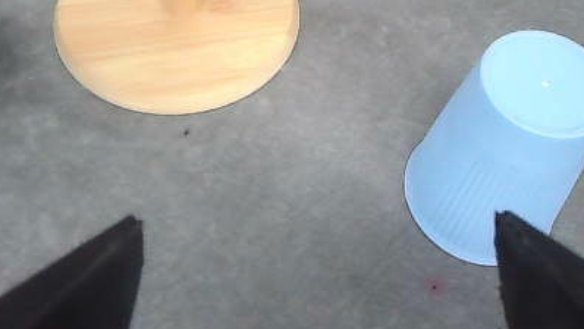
need width of the blue cup at (509,141)
1: 6.7 cm
2: 3.5 cm
3: 1.9 cm
4: 1.0 cm
=> 1
If I'm looking through this camera, how far away is the blue cup at (509,141)?
1: 28.0 cm
2: 40.4 cm
=> 1
